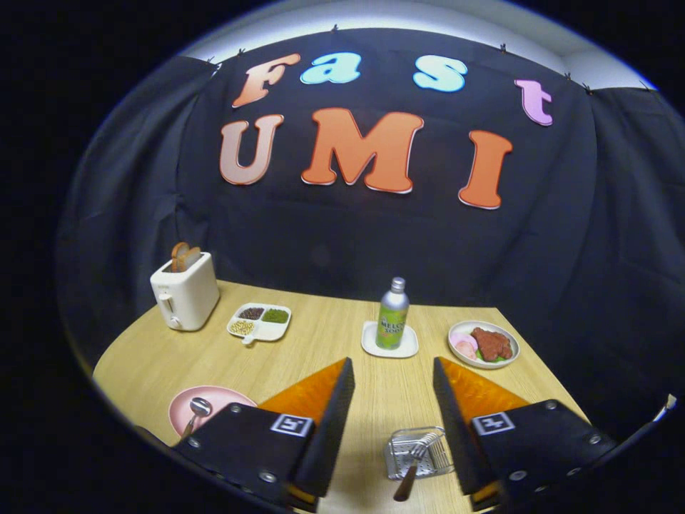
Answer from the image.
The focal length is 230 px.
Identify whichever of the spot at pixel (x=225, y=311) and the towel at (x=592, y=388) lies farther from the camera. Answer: No towel visible
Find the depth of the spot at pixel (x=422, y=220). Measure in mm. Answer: 693
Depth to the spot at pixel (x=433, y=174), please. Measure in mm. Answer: 632
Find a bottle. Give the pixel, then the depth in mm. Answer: (x=393, y=314), 461 mm
